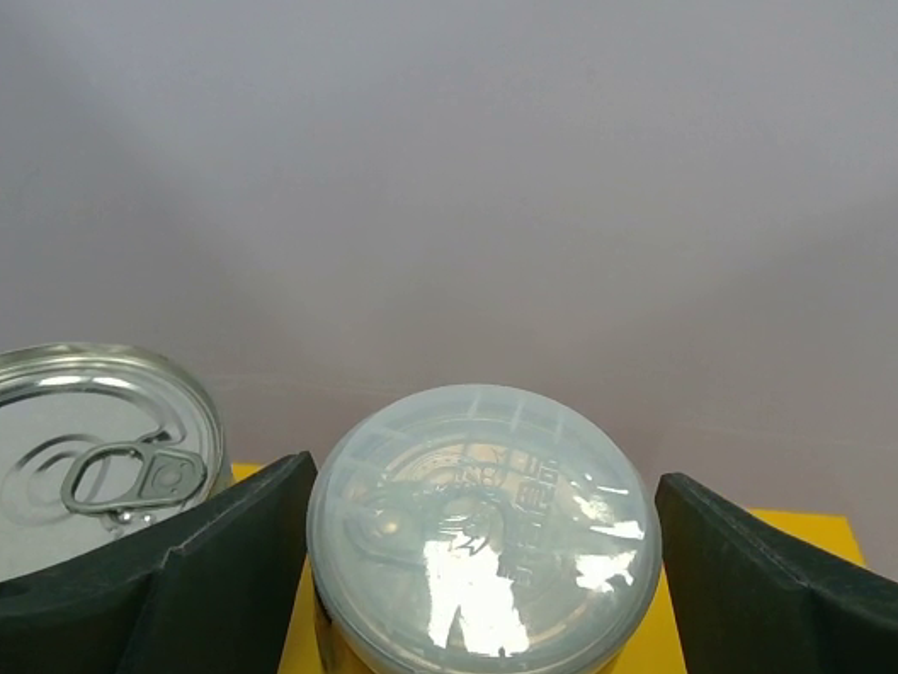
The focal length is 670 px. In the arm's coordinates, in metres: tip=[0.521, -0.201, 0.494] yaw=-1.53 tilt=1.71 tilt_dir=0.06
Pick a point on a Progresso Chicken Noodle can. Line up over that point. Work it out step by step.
Progresso Chicken Noodle can: pixel (72, 446)
Spot straight below the gripper: (485, 480)
Error right in the picture: about -0.101 m
Error up in the picture: about 0.011 m
Picture right, in the arm's axes = (cos(yaw), sin(yaw)) = (cos(-1.53), sin(-1.53)) = (0.041, -0.999)
Picture up, in the arm's axes = (-sin(yaw), cos(yaw)) = (0.999, 0.041)
Move = error right * picture right + error up * picture up = -0.101 * (0.041, -0.999) + 0.011 * (0.999, 0.041) = (0.007, 0.101) m
New position = tip + move = (0.521, -0.201) + (0.007, 0.101) = (0.528, -0.100) m
Distance to move = sqrt(0.007^2 + 0.101^2) = 0.101 m
Lined up already (within 0.02 m)? 0.101 >= 0.02, so no
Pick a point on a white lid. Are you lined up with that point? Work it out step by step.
White lid: pixel (483, 528)
Spot straight below the gripper: (485, 480)
Error right in the picture: about -0.002 m
Error up in the picture: about -0.027 m
Picture right, in the arm's axes = (cos(yaw), sin(yaw)) = (cos(-1.53), sin(-1.53)) = (0.041, -0.999)
Picture up, in the arm's axes = (-sin(yaw), cos(yaw)) = (0.999, 0.041)
Move = error right * picture right + error up * picture up = -0.002 * (0.041, -0.999) + (-0.027) * (0.999, 0.041) = (-0.027, 0.001) m
New position = tip + move = (0.521, -0.201) + (-0.027, 0.001) = (0.494, -0.200) m
Distance to move = sqrt((-0.027)^2 + 0.001^2) = 0.027 m
Lined up (within 0.02 m)? 0.027 >= 0.02, so no
